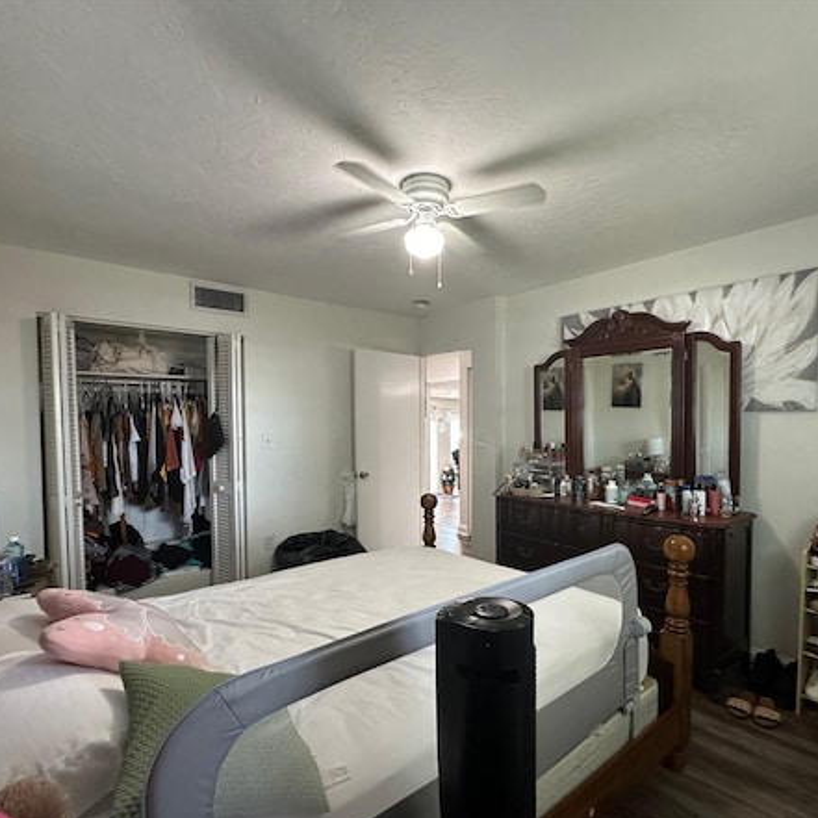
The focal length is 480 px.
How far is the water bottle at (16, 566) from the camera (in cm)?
242.8
